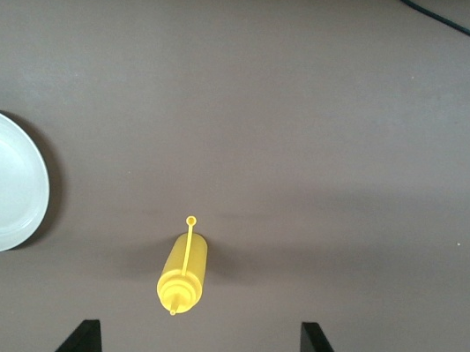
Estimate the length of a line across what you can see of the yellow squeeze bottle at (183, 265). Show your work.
Real size ~ 4.5 cm
Endpoints: (167, 259), (204, 274)
Size in pixels = sqrt((204 - 167)**2 + (274 - 259)**2) = 40 px
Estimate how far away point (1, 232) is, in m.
0.48
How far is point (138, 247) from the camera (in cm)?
49.4
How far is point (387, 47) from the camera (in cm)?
43.8
